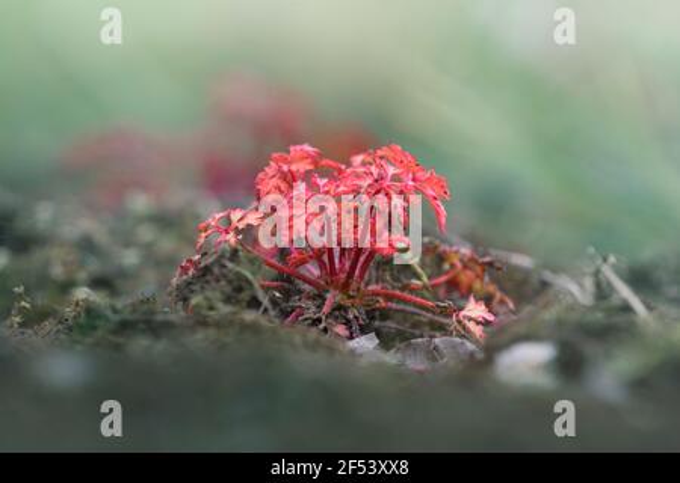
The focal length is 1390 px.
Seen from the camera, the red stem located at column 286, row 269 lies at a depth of 44.0cm.
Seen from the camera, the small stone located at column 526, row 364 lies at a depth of 35.9cm.
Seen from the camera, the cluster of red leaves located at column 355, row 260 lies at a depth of 43.6cm.
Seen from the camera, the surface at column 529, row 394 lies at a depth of 34.4cm.
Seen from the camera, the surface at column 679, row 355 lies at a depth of 35.4cm.
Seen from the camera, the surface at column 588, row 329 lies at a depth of 36.8cm.
